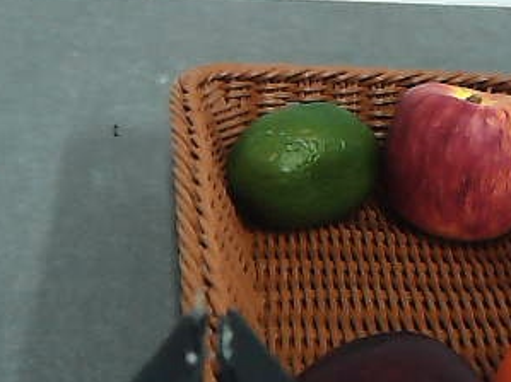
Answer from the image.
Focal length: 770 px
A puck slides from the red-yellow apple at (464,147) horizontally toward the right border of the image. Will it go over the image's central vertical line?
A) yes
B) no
B

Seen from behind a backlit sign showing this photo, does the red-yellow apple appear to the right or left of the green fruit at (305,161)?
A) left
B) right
A

